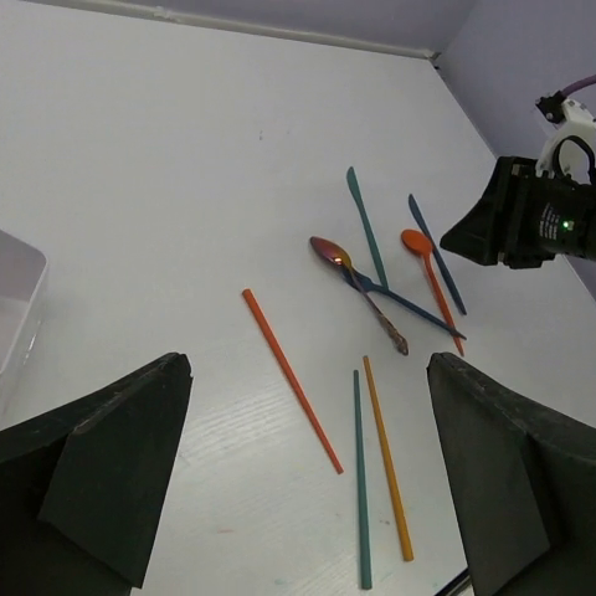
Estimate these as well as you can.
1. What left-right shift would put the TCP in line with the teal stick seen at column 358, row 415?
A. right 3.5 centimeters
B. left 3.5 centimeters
A
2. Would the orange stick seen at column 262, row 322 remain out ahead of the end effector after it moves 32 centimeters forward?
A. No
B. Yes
A
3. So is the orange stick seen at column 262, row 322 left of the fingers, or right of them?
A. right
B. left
B
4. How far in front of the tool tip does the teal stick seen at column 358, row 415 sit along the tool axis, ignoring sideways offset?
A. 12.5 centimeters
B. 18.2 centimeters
A
